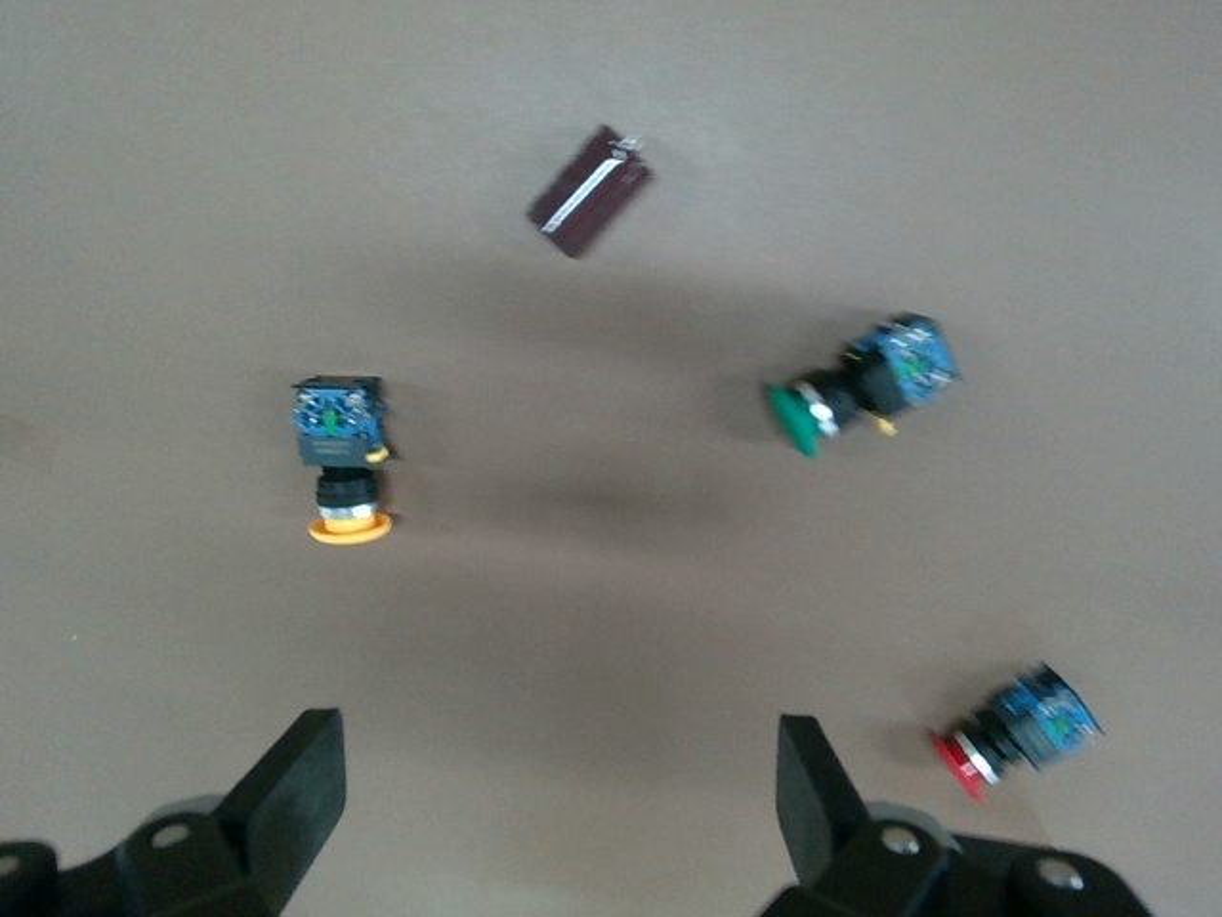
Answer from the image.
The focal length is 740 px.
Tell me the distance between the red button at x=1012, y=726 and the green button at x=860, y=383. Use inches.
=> 8.4 in
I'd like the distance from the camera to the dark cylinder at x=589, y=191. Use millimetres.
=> 312 mm
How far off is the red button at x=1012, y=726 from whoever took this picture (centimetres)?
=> 39.4 cm
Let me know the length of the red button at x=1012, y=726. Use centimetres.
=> 7.7 cm
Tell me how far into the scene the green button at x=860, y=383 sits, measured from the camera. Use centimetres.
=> 33.6 cm
